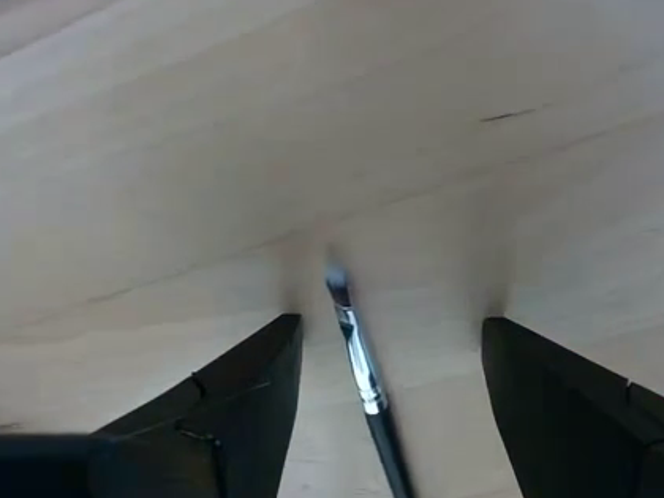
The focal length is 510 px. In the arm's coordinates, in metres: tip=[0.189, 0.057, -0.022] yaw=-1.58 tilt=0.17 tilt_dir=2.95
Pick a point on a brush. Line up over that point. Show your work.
Brush: pixel (364, 384)
Spot straight below the gripper: (391, 336)
Error right in the image ≈ -0.006 m
Error up in the image ≈ -0.004 m
Image right, in the arm's axes = (cos(yaw), sin(yaw)) = (cos(-1.58), sin(-1.58)) = (-0.009, -1.000)
Image up, in the arm's axes = (-sin(yaw), cos(yaw)) = (1.000, -0.009)
Move = error right × image right + error up × image up = -0.006 × (-0.009, -1.000) + (-0.004) × (1.000, -0.009) = (-0.004, 0.006) m
Goal = tip + move = (0.189, 0.057) + (-0.004, 0.006) = (0.185, 0.063) m
Length of the move = √((-0.004)² + 0.006²) = 0.007 m
Already lined up (within 0.02 m)? 0.007 < 0.02, so yes
